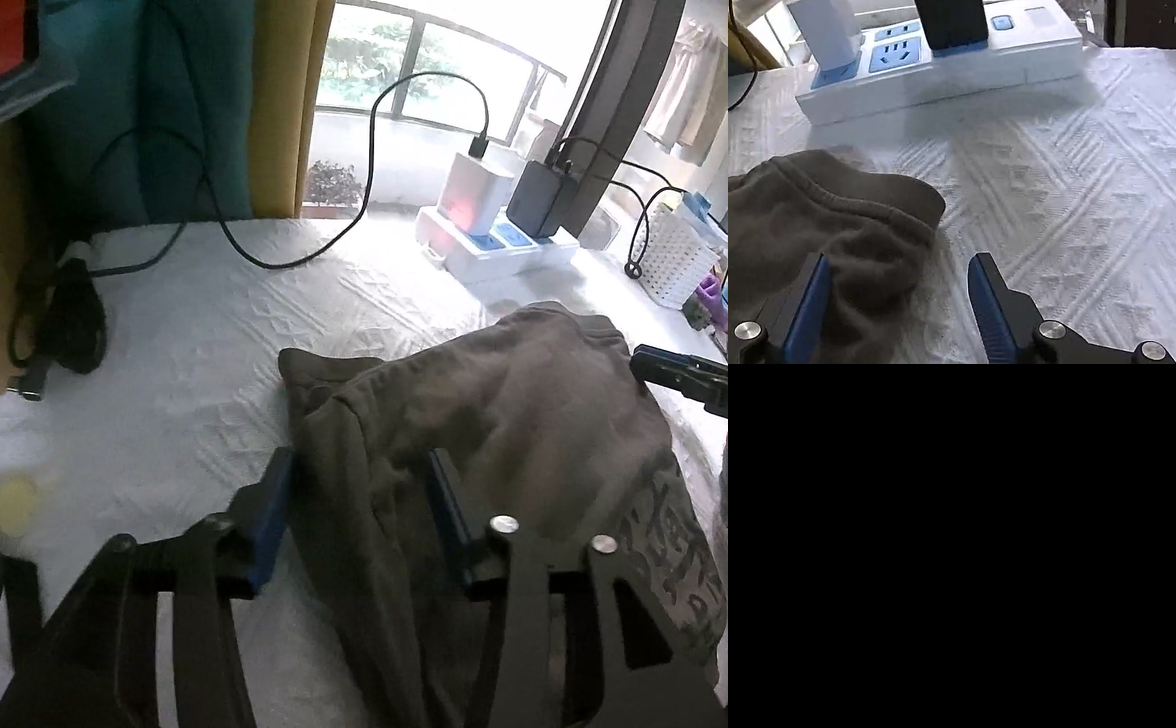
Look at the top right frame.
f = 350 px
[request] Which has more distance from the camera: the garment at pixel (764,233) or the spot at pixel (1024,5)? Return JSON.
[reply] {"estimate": "spot at pixel (1024,5)"}
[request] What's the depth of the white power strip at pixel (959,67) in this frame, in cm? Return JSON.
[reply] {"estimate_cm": 19.9}
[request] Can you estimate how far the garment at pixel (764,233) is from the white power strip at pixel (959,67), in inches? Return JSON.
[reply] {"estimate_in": 5.4}
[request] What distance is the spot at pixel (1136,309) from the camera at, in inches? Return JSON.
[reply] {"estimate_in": 4.7}
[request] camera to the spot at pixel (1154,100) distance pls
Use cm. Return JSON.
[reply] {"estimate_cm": 18.1}
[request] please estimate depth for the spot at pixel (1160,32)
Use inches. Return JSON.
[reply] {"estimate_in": 9.3}
